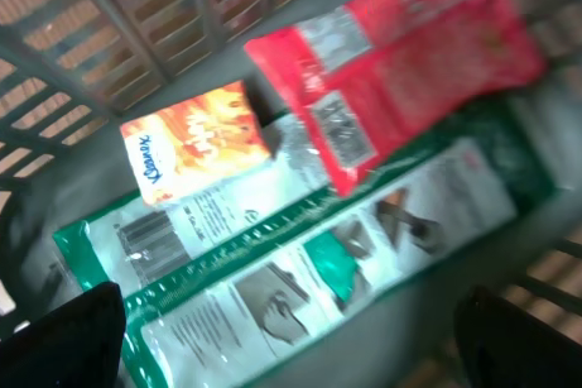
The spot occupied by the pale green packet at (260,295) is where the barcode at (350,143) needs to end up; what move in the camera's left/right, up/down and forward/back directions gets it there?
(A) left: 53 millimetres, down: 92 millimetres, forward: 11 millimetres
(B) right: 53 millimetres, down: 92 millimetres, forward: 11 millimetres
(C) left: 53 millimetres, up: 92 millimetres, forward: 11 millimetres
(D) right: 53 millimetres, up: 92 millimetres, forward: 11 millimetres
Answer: (A) left: 53 millimetres, down: 92 millimetres, forward: 11 millimetres
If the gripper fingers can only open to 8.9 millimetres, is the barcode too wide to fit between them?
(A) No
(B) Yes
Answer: (B) Yes
